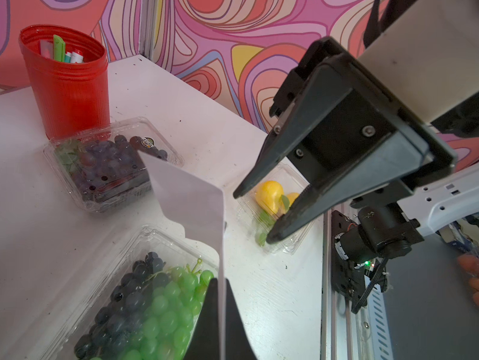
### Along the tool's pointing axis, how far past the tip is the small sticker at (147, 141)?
28cm.

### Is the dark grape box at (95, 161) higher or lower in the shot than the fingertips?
Higher.

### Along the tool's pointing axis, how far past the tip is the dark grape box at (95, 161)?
21cm.

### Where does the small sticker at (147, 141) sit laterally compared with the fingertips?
12cm to the left.

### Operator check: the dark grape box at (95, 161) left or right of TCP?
Left.

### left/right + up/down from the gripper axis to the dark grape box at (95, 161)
18cm to the left, 3cm down.

